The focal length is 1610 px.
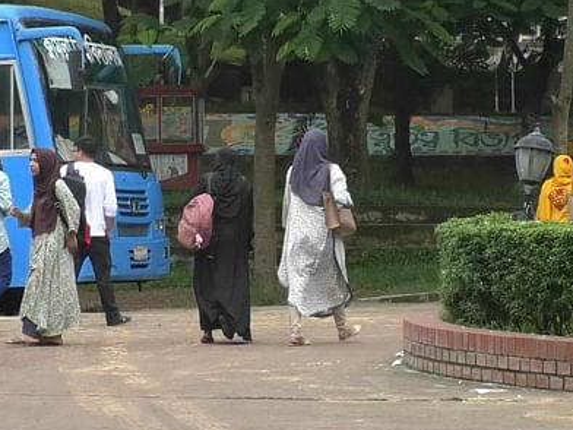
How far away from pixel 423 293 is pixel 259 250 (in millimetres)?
2212

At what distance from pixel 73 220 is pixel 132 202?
4705 mm

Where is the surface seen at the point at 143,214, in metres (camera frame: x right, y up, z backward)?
(-1.59, 0.01, -17.87)

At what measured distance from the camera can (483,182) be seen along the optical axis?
114ft

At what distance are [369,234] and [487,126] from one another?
12.2m

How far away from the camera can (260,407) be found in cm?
992

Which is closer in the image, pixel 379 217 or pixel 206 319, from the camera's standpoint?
pixel 206 319

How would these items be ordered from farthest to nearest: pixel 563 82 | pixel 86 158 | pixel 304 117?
pixel 304 117 > pixel 563 82 > pixel 86 158

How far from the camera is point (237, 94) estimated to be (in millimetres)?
42004

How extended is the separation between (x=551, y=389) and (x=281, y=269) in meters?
3.11

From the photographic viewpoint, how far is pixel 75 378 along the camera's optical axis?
11.2 metres

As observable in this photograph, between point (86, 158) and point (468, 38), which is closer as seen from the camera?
point (86, 158)

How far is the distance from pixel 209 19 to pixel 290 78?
75.1 ft

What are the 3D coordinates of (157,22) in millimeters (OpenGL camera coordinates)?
(-1529, 2274, -18954)

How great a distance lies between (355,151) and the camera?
92.0 feet

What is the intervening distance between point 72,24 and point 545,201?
19.4 feet

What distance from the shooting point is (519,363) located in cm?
1057

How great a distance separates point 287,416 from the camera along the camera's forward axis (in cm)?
961

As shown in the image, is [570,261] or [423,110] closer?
[570,261]

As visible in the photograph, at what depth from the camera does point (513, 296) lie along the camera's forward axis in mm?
10712

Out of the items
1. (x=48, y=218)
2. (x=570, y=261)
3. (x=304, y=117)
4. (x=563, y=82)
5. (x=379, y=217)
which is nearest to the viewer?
(x=570, y=261)

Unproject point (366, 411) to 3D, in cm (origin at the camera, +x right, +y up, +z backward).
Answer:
(48, -120, -982)

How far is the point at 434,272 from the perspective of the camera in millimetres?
23306
